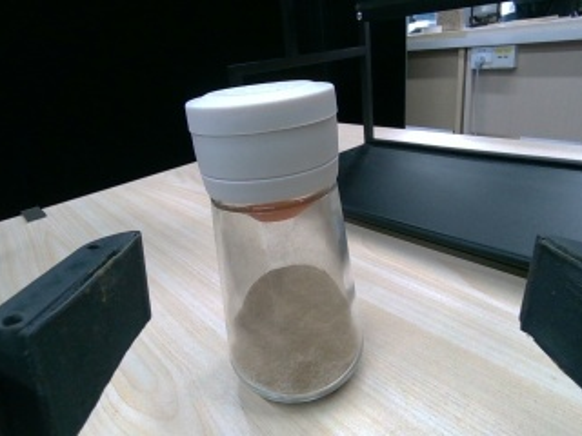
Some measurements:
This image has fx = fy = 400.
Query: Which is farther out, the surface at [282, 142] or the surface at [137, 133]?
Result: surface at [137, 133]
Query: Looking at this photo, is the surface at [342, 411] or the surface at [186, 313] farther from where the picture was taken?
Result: surface at [186, 313]
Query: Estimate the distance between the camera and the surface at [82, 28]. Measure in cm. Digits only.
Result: 115.7
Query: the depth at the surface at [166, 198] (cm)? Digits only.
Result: 47.7
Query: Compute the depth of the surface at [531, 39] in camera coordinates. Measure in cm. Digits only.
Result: 138.4
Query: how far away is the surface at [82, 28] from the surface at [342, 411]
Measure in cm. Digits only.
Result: 133.1
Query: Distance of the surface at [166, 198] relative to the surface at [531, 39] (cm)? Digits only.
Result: 148.8
